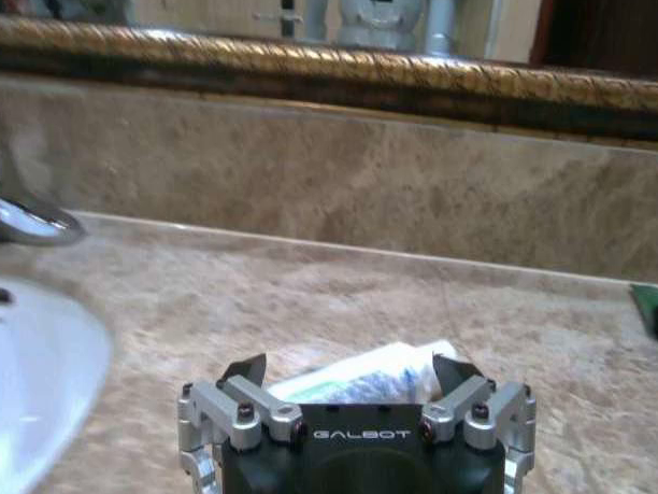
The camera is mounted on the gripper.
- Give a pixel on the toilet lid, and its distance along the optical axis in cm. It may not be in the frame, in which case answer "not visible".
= not visible
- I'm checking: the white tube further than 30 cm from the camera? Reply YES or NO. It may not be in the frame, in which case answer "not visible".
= NO
